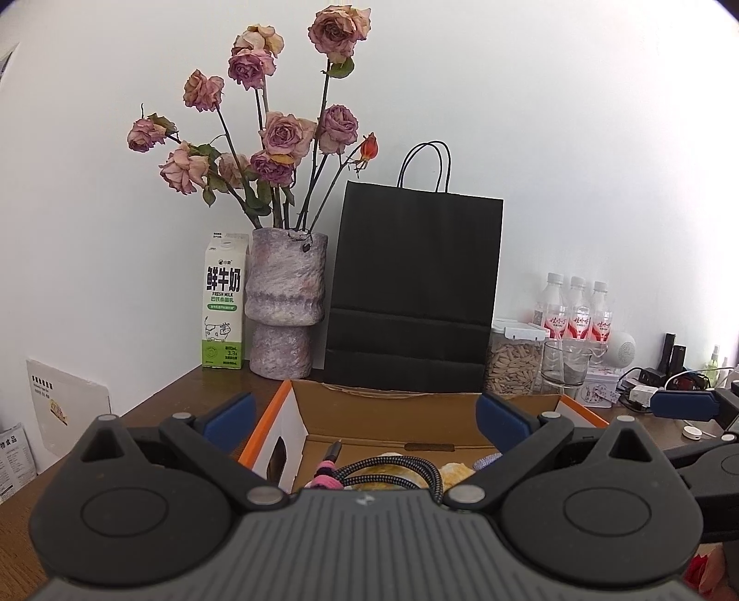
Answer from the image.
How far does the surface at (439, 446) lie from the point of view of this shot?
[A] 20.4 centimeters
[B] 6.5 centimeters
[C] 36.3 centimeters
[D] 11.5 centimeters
[C]
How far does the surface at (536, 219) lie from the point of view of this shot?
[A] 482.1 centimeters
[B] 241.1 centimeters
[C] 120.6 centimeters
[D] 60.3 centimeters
[D]
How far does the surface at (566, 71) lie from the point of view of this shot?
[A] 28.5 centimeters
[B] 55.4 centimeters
[B]
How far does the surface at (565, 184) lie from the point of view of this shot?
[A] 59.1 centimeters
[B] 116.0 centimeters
[A]
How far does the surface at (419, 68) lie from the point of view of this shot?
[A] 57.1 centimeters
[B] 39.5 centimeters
[A]
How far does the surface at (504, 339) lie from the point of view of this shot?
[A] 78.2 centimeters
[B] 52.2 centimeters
[B]
